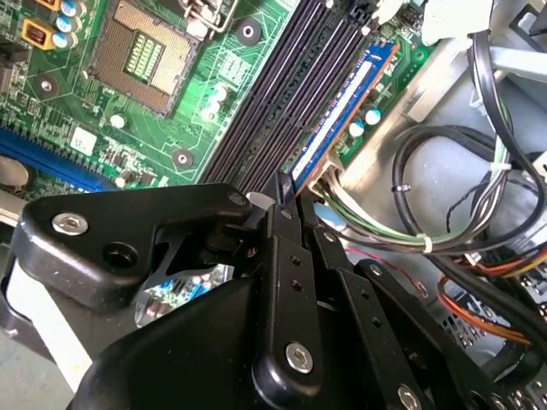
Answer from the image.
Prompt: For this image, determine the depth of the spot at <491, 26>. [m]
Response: 0.16

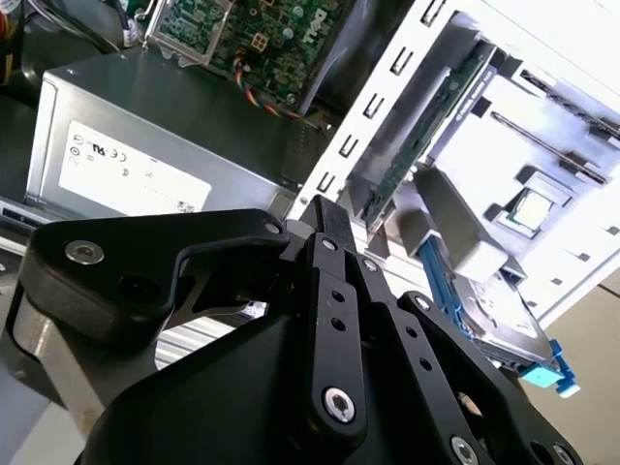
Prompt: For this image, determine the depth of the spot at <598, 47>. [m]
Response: 0.32

